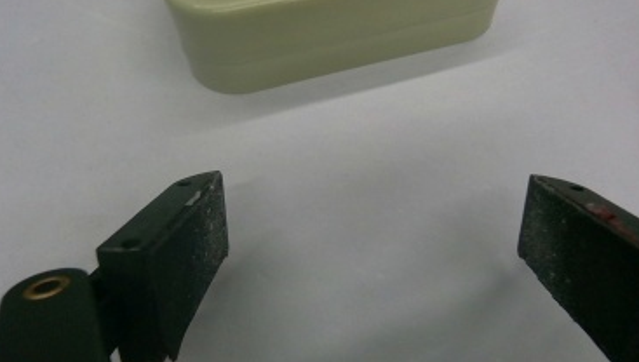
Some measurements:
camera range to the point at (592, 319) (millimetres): 68
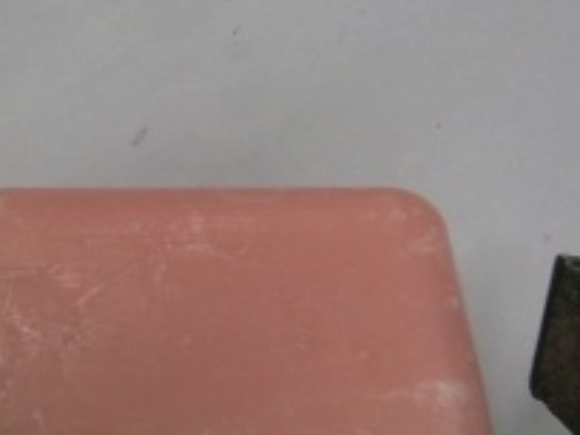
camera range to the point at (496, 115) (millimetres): 145
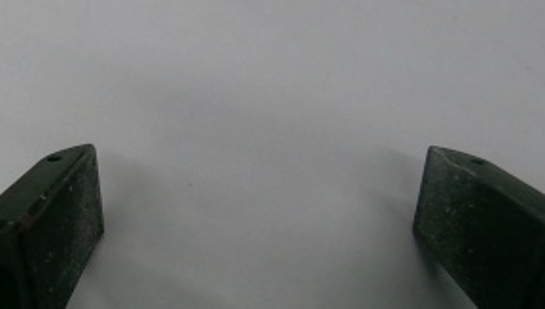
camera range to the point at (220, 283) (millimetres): 105
